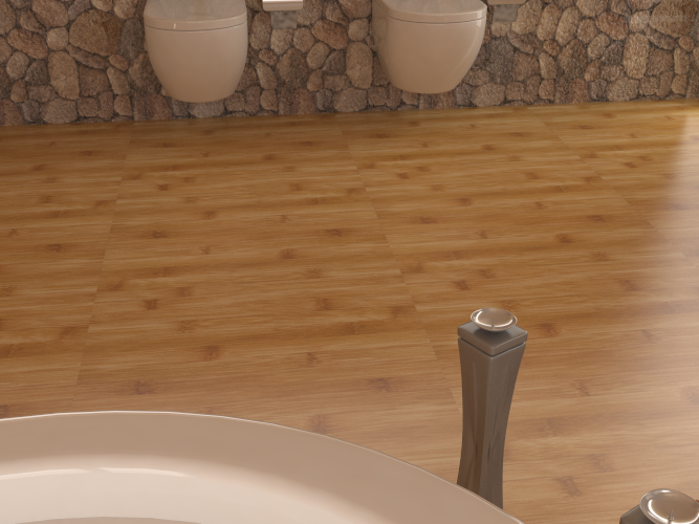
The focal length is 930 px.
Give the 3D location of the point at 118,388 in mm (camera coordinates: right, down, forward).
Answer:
(-518, 283, 2078)

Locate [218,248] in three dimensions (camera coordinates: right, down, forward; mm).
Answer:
(-387, -39, 2733)

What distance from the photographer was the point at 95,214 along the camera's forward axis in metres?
2.96

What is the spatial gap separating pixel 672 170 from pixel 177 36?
5.92ft

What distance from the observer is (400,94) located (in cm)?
391

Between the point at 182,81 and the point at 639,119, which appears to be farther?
the point at 639,119

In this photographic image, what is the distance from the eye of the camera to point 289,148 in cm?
353

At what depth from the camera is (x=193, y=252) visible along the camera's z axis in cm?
271

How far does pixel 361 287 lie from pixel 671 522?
1.54 meters

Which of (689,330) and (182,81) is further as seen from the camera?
(182,81)

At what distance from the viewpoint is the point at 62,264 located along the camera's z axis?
2.63 meters

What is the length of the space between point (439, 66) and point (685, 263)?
1.22 meters

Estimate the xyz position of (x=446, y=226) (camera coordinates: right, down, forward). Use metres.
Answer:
(0.30, -0.11, 2.88)

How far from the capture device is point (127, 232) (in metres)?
2.84

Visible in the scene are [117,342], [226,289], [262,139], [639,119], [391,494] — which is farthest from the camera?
[639,119]

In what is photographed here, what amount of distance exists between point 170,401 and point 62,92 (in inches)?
82.2

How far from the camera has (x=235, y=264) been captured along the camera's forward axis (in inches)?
104

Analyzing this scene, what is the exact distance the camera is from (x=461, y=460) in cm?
153

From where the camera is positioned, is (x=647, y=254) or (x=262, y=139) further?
(x=262, y=139)

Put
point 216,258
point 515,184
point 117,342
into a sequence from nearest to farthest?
point 117,342 → point 216,258 → point 515,184

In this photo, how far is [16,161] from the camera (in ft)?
11.1

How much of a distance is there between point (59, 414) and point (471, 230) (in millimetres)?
2150

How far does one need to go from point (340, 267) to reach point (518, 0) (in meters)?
1.62
